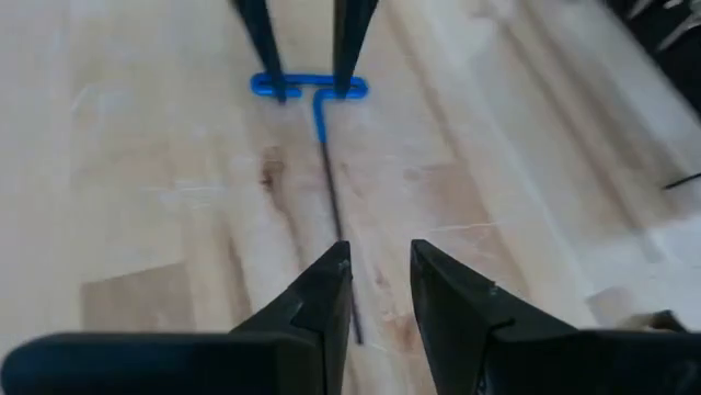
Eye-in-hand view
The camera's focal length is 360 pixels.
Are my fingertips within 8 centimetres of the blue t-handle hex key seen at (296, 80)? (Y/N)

N

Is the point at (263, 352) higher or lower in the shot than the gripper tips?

lower

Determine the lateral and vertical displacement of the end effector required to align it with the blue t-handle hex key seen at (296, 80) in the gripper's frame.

left 4.6 centimetres and up 4.3 centimetres

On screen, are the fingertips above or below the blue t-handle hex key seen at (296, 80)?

below

